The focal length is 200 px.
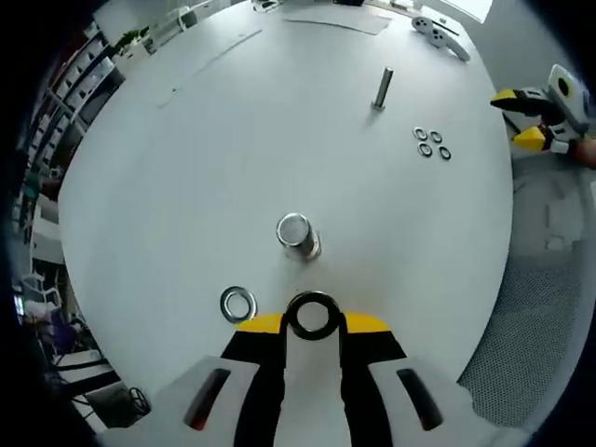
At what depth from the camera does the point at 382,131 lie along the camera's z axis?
194 millimetres

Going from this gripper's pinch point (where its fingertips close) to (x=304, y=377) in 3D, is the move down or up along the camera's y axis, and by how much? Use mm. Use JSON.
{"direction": "down", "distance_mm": 89}

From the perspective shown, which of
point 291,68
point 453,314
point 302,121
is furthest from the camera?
point 291,68

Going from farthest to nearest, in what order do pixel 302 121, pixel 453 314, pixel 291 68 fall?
pixel 291 68 → pixel 302 121 → pixel 453 314

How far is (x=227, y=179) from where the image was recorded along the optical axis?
0.188 m

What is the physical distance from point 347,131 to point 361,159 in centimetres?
3.8

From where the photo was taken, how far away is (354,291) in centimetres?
16.0

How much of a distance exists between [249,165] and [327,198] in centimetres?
8.8

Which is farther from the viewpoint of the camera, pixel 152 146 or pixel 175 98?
pixel 175 98

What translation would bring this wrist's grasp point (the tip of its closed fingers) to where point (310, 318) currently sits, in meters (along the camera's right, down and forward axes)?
(0.003, 0.028, 0.033)

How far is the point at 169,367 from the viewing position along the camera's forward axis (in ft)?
0.471

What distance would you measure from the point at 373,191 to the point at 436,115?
169 millimetres

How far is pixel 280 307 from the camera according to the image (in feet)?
0.524

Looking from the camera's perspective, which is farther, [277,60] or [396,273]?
[277,60]

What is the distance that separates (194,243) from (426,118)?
316 millimetres

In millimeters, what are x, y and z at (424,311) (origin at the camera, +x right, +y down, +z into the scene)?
(108, 80, 152)

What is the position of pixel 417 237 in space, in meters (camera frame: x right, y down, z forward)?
(0.102, 0.010, 0.168)

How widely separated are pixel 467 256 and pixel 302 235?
0.184 metres

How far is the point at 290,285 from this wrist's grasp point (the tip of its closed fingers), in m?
0.042

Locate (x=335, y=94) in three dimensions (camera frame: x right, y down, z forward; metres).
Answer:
(0.032, -0.168, 0.209)

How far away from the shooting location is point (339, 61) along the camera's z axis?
22.9 cm

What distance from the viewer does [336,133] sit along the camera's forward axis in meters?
0.194

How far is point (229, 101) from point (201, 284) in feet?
0.772

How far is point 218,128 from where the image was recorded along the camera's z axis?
20.5 cm

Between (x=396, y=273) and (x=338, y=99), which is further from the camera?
(x=338, y=99)

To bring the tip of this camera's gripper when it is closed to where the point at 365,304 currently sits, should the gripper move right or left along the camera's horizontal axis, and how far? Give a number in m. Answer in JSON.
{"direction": "right", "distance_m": 0.050}

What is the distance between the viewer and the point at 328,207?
17.7 cm
